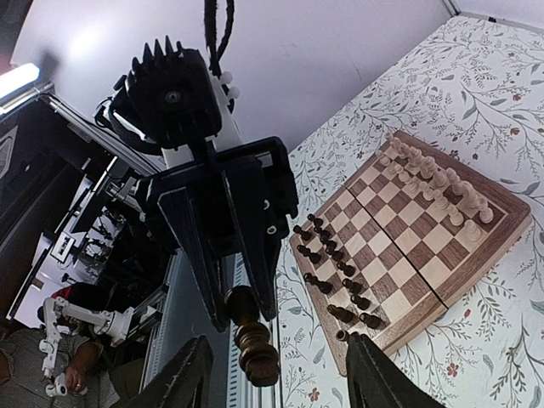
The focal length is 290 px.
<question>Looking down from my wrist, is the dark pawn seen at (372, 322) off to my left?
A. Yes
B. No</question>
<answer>B</answer>
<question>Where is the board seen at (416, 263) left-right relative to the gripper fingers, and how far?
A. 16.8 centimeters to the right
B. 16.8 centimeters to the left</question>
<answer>A</answer>
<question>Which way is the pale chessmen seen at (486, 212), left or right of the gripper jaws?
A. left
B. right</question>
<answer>B</answer>
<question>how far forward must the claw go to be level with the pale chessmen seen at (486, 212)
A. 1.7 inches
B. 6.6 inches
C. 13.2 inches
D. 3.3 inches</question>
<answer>B</answer>
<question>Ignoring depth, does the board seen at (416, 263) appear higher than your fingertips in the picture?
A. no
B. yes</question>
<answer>B</answer>
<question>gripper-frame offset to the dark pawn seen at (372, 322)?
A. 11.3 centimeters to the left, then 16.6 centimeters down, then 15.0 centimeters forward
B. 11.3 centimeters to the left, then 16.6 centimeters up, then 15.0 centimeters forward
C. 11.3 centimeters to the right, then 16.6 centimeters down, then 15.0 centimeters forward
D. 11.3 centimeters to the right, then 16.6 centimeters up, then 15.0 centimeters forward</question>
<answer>C</answer>
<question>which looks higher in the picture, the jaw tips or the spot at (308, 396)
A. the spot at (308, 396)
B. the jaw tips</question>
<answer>B</answer>
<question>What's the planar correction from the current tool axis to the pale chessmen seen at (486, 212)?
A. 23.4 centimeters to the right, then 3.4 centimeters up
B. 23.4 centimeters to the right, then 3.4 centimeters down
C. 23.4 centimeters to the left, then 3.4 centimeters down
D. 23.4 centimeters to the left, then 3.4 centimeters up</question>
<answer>B</answer>
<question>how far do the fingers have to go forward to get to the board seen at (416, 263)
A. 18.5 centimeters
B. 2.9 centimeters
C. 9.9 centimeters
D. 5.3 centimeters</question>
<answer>A</answer>
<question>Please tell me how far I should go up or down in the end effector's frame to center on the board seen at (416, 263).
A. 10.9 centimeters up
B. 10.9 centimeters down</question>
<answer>B</answer>
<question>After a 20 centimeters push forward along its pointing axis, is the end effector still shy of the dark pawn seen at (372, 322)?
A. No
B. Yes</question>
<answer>A</answer>
